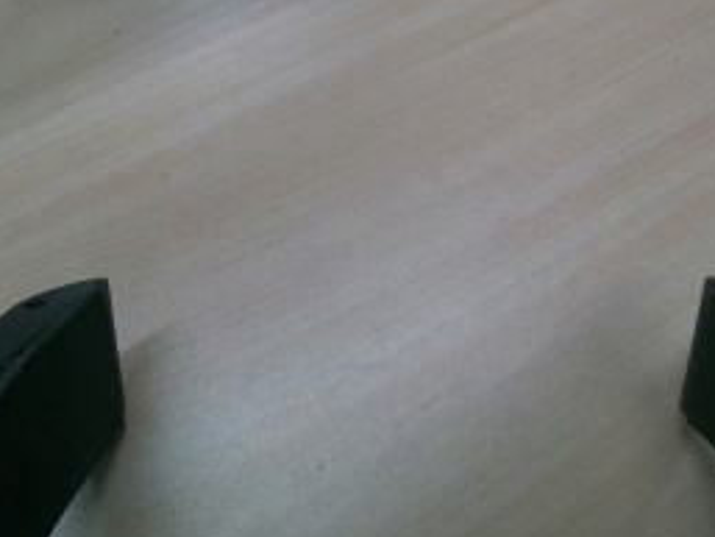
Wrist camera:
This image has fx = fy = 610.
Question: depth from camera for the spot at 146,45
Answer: ~5.3 inches

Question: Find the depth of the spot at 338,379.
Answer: ~4.0 inches

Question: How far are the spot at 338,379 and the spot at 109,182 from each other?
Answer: ~2.4 inches

